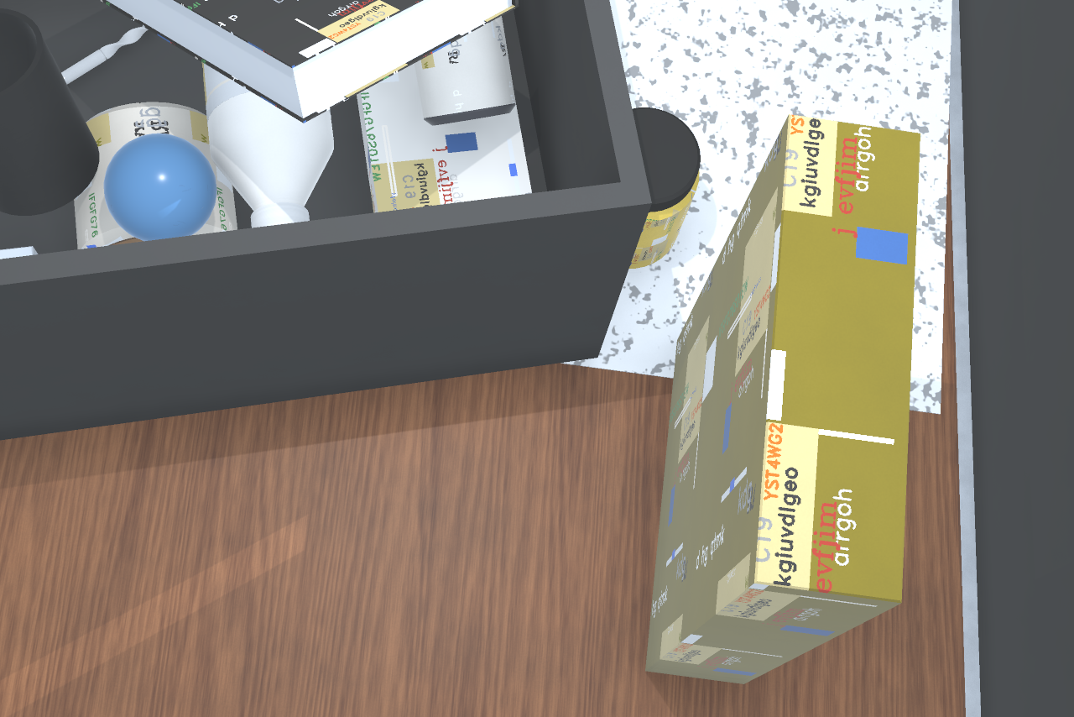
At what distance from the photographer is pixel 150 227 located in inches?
28.98

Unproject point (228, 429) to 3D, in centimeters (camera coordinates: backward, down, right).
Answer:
(-83.8, 4.1, -17.7)

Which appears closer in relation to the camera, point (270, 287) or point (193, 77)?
point (270, 287)

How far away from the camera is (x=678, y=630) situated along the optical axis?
0.71 meters

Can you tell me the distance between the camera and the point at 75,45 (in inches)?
35.59

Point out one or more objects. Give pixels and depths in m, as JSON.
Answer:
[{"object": "box", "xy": [792, 412], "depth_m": 0.561}]

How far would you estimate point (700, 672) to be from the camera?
2.589 ft

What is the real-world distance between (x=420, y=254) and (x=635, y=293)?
240mm

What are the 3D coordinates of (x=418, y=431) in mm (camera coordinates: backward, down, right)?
(-845, 42, -69)

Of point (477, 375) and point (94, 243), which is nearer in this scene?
point (94, 243)

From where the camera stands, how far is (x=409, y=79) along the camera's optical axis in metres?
0.86

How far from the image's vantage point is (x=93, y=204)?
789 millimetres

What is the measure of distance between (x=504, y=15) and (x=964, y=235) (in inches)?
32.42

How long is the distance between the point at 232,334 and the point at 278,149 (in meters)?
0.10

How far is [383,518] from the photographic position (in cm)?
82.8

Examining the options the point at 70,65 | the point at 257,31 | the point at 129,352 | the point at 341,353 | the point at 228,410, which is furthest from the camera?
the point at 70,65

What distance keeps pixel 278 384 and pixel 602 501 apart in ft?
0.64

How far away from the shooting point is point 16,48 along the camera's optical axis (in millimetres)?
755
